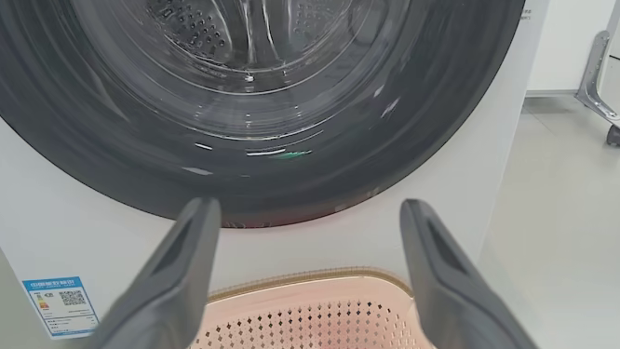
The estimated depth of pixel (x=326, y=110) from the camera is 46 cm.
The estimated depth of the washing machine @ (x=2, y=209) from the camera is 47 cm.
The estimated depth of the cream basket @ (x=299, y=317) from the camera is 55 cm.
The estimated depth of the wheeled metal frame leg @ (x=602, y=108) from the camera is 109 cm.
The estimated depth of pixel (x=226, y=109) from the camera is 47 cm.
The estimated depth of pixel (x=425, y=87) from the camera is 41 cm.
